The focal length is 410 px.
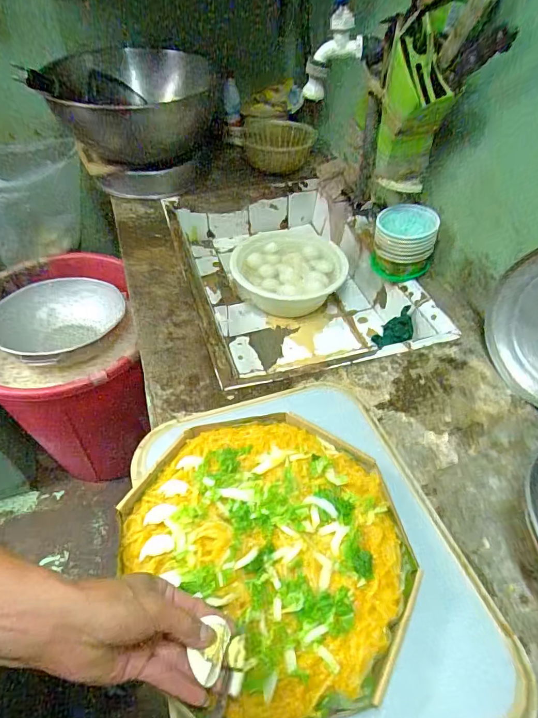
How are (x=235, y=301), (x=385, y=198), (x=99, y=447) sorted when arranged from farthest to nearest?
1. (x=99, y=447)
2. (x=235, y=301)
3. (x=385, y=198)

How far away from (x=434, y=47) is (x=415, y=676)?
0.788 m

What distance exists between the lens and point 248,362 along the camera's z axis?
2.752 feet

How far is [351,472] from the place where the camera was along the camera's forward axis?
1.641ft

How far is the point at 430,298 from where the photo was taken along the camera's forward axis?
2.593 feet

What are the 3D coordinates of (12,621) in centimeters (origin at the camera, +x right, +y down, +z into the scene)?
(-16.9, 17.3, 26.5)

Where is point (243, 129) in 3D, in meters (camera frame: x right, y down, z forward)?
(-0.071, -0.648, 1.176)

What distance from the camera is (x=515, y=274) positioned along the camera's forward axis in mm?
630

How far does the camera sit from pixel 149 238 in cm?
96.2

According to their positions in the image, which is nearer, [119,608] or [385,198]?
[119,608]

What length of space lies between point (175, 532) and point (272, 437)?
0.545ft

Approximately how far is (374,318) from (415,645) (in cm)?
62.1

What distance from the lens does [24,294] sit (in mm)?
1156

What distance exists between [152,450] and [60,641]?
0.921 ft

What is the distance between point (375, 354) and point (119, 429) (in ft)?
2.458

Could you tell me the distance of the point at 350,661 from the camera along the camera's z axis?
372 millimetres

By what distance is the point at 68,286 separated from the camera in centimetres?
118.5

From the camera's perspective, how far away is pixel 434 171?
0.729 metres

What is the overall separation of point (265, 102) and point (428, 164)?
1.889ft

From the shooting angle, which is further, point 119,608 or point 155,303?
point 155,303

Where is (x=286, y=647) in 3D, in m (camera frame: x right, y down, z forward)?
(0.016, 0.265, 0.372)

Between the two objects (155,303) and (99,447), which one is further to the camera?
(99,447)

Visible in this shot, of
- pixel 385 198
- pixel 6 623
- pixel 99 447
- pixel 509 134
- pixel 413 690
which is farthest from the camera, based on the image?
pixel 99 447
